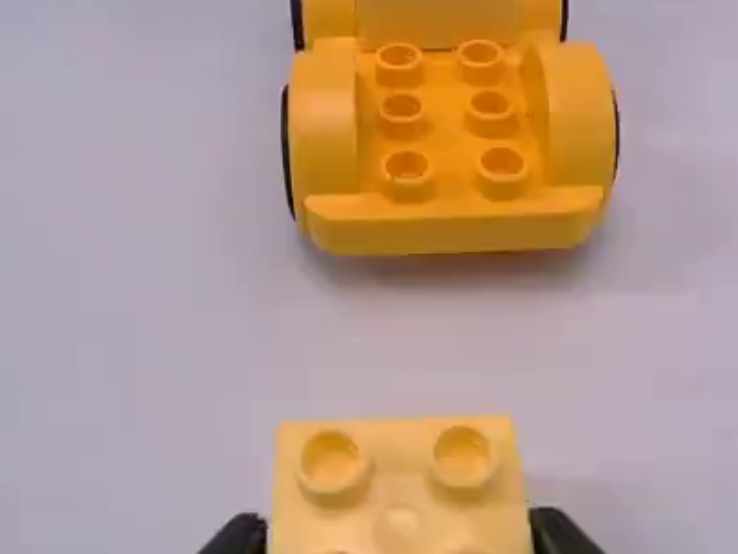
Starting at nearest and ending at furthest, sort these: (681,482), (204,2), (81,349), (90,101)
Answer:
(681,482)
(81,349)
(90,101)
(204,2)

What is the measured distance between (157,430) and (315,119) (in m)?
0.058

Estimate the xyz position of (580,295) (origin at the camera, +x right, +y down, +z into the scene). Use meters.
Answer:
(0.040, 0.004, 0.131)

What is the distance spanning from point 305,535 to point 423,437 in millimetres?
19

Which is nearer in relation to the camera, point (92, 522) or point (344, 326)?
point (92, 522)

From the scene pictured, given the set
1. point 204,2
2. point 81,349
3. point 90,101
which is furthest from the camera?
point 204,2

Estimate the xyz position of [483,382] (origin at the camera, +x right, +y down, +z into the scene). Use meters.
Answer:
(0.020, 0.018, 0.120)

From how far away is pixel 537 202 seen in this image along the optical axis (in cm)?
11.9

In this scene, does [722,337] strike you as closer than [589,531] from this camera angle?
No

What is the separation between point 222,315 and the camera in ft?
0.431

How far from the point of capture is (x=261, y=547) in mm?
89

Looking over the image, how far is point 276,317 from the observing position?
0.131m

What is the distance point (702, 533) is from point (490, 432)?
0.039 meters

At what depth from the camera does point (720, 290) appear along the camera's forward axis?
13.0cm

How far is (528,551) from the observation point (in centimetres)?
8.3

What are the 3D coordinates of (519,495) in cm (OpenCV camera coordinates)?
(1.9, 2.7, 8.7)

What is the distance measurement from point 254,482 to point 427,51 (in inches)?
3.56

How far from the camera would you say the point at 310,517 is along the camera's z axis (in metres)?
0.087

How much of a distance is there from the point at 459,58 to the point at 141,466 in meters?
0.093

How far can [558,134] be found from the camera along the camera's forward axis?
119 millimetres

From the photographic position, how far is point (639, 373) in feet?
0.393

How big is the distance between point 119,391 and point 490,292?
0.225ft

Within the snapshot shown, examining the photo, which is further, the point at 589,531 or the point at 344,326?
the point at 344,326
